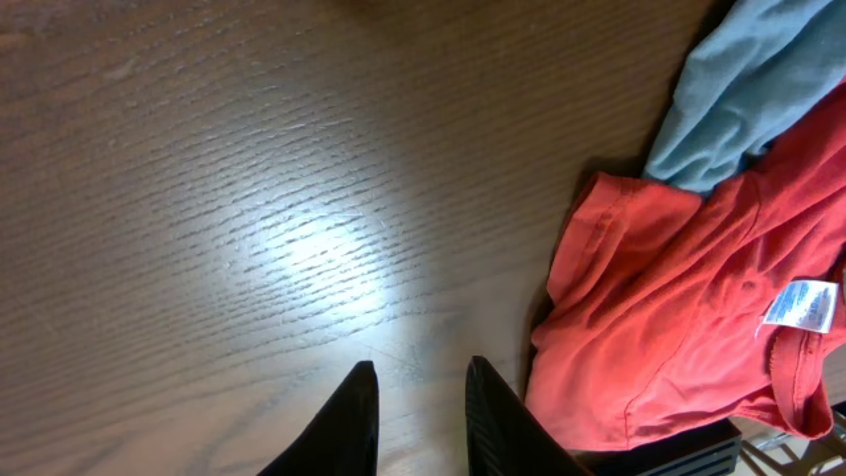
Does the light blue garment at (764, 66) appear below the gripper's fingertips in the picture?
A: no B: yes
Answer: A
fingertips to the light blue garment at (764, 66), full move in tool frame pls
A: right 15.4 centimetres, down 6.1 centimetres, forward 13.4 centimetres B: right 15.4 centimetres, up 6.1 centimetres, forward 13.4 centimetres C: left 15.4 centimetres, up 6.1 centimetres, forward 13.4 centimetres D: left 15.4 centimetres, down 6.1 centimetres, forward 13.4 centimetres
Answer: B
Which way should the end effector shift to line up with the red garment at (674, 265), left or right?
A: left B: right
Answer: B
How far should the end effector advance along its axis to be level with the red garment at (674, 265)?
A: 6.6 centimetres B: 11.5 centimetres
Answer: B
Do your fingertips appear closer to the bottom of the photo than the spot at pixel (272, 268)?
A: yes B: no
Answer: A
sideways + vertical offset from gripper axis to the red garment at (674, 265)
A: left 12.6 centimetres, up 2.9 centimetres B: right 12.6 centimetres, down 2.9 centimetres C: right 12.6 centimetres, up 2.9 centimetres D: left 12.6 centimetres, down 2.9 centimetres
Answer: B
